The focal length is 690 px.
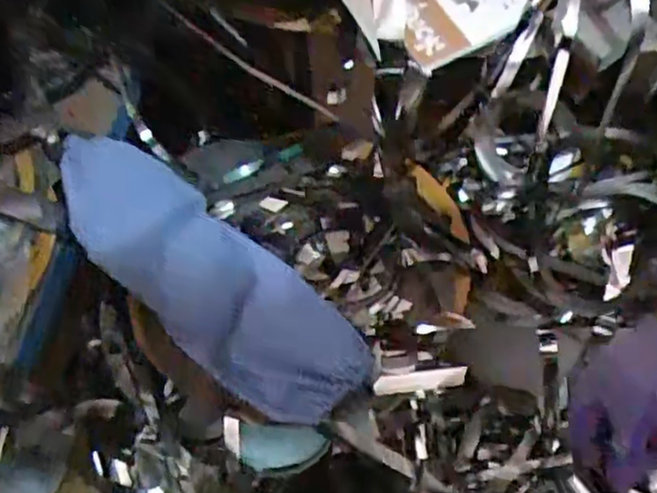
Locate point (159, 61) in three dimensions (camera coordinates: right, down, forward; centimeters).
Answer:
(-22.9, -25.2, 93.3)

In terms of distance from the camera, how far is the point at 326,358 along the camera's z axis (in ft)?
2.30

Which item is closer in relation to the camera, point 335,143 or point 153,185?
point 153,185

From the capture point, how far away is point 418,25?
0.69m

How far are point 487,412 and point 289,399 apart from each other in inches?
19.36

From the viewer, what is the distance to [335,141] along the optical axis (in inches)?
41.14

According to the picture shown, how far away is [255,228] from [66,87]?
0.32 m

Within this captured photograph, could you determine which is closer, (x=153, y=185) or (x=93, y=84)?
(x=153, y=185)

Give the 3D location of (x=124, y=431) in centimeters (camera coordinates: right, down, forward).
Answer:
(-23.2, 21.1, 78.1)

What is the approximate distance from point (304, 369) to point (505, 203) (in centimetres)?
37.4

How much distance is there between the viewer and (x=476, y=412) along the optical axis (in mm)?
1077

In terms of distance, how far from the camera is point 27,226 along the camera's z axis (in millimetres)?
726

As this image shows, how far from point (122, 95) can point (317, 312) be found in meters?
0.45

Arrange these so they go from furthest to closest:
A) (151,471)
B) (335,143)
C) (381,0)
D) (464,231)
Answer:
(335,143) → (464,231) → (151,471) → (381,0)

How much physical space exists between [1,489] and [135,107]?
534 mm

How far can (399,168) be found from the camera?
35.28 inches

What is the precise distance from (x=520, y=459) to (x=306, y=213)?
0.57m

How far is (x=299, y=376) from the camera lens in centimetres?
70.0

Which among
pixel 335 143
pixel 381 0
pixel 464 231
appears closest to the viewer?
pixel 381 0

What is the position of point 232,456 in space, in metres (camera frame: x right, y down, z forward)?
(-0.107, 0.236, 0.772)

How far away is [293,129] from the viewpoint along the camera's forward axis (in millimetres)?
1038

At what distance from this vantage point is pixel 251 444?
75.4 centimetres

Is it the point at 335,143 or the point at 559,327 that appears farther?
the point at 335,143
